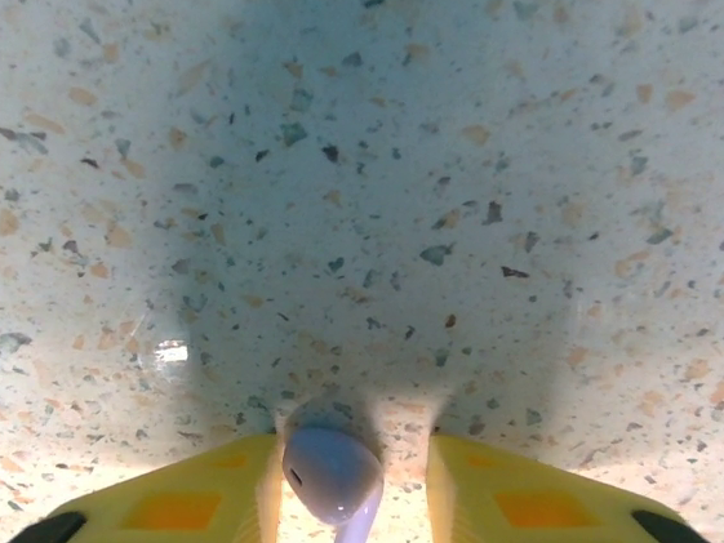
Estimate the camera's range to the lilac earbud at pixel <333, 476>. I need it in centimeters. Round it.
Roughly 8 cm.
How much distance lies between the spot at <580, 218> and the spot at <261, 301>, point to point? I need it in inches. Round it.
Roughly 2 in.
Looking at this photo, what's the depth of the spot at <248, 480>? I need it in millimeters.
Roughly 72 mm.
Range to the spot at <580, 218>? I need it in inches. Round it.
Roughly 3 in.
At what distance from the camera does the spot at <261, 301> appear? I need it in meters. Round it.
Roughly 0.08 m.
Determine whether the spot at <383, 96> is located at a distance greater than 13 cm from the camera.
Nope.
